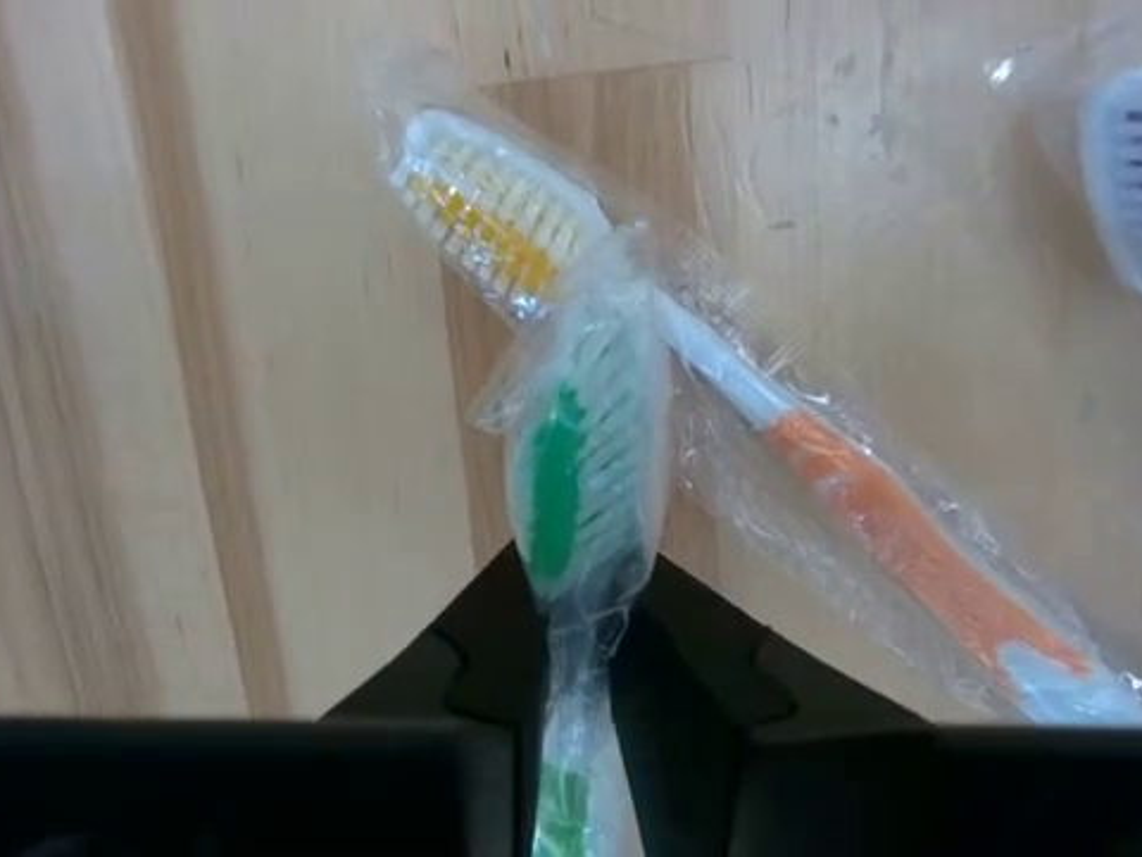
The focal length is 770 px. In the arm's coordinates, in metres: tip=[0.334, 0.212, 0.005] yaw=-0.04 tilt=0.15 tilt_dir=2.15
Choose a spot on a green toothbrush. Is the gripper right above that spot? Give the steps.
Green toothbrush: pixel (560, 486)
Where the gripper would land: (576, 528)
Gap right in the image ≈ -0.003 m
Gap up in the image ≈ 0.017 m
Image right, in the arm's axes = (cos(yaw), sin(yaw)) = (cos(-0.04), sin(-0.04)) = (0.999, -0.040)
Image up, in the arm's axes = (-sin(yaw), cos(yaw)) = (0.040, 0.999)
Move = gap right × image right + gap up × image up = -0.003 × (0.999, -0.040) + 0.017 × (0.040, 0.999) = (-0.002, 0.017) m
Goal = tip + move = (0.334, 0.212) + (-0.002, 0.017) = (0.332, 0.229) m
Distance to move = √((-0.002)² + 0.017²) = 0.017 m
Lined up (within 0.02 m)? 0.017 < 0.02, so yes
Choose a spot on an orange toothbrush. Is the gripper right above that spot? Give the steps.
Orange toothbrush: pixel (786, 429)
Where the gripper would land: (576, 528)
Gap right in the image ≈ 0.031 m
Gap up in the image ≈ 0.016 m
Image right, in the arm's axes = (cos(yaw), sin(yaw)) = (cos(-0.04), sin(-0.04)) = (0.999, -0.040)
Image up, in the arm's axes = (-sin(yaw), cos(yaw)) = (0.040, 0.999)
Move = gap right × image right + gap up × image up = 0.031 × (0.999, -0.040) + 0.016 × (0.040, 0.999) = (0.032, 0.015) m
Goal = tip + move = (0.334, 0.212) + (0.032, 0.015) = (0.366, 0.227) m
Distance to move = √(0.032² + 0.015²) = 0.035 m
Lined up (within 0.02 m)? 0.035 ≥ 0.02, so no
